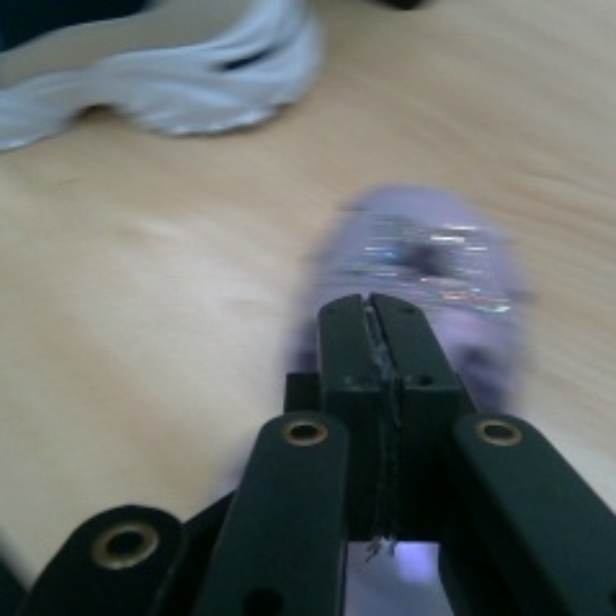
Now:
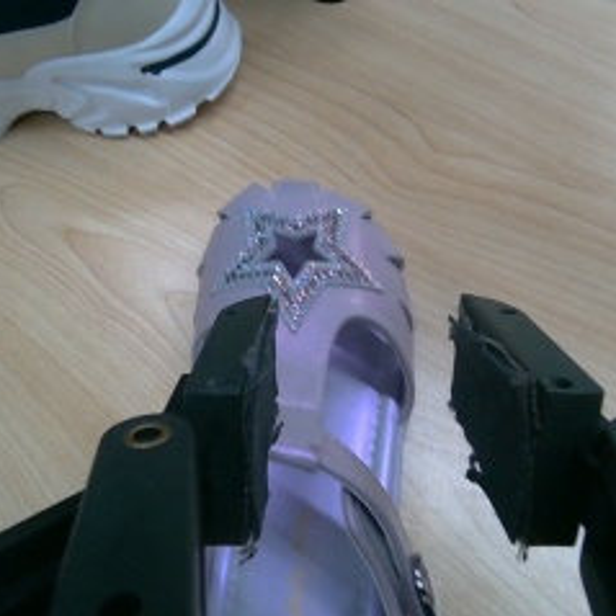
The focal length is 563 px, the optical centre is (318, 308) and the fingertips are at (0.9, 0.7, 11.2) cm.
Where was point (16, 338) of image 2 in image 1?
[76, 340]
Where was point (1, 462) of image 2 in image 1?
[57, 473]
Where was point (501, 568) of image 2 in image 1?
out of view
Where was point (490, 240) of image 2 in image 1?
[577, 267]
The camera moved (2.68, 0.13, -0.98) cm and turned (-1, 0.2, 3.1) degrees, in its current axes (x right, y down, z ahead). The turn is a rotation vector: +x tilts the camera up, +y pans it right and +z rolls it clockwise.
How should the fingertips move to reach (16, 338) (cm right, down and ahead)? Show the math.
In image 1: (76, 340)
Lens distortion: small
Corrected for the turn = (76, 340) rotated by (1, -0.2, -3.1) degrees = (76, 343)
Shift in x = 76 - 16 = 60 px
Pixels from centre = 76 - 318 = -242 px
Depth = (focal length · move right - pixels from centre · move ahead) / shift = (563 · 2.68 - (-242) · (-0.98)) / 60 = (1508.84 - 237.16) / 60 = 1271.68 / 60 = 21.2 cm
Right of the camera = (x - centre x) · depth / focal length = (16 - 318) · 21.2 / 563 = -11.4 cm
Down from the camera = (y - centre y) · depth / focal length = (338 - 308) · 21.2 / 563 = 1.1 cm
From the fingertips = (right, down, depth) - fingertips = (-11.4, 1.1, 21.2) - (0.9, 0.7, 11.2) = (-12.3, 0.4, 10.0) cm
Is that point where the fingertips would close? no
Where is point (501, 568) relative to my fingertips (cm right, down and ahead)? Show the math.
In image 1: out of view, so can't triangulate
Depth ≈ 16.4 cm
Right of the camera = (x - centre x) · depth / focal length = (501 - 318) · 16.4 / 563 = 5.3 cm
Down from the camera = (y - centre y) · depth / focal length = (568 - 308) · 16.4 / 563 = 7.6 cm
From the fingertips = (right, down, depth) - fingertips = (5.3, 7.6, 16.4) - (0.9, 0.7, 11.2) = (4.4, 6.9, 5.2) cm
Is that point where the fingertips would close? no
